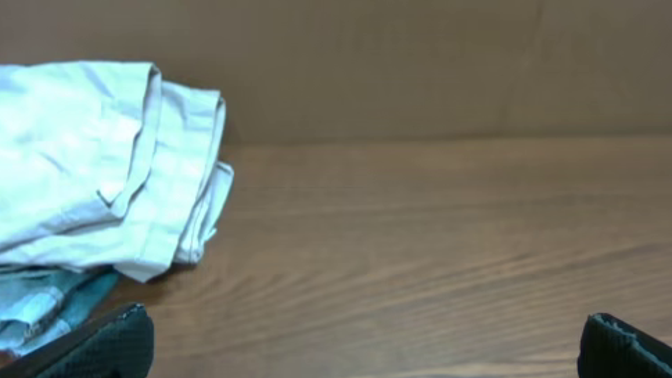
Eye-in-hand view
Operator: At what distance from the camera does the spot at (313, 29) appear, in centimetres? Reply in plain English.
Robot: The distance from the camera to the spot at (313, 29) is 55.2 centimetres.
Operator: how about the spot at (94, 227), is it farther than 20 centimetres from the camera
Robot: yes
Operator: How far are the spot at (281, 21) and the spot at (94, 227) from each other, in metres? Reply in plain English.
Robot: The distance from the spot at (281, 21) to the spot at (94, 227) is 0.313 metres.
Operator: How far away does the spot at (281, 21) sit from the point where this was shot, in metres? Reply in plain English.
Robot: In this image, the depth of the spot at (281, 21) is roughly 0.540 metres.
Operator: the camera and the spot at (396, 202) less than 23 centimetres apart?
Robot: no
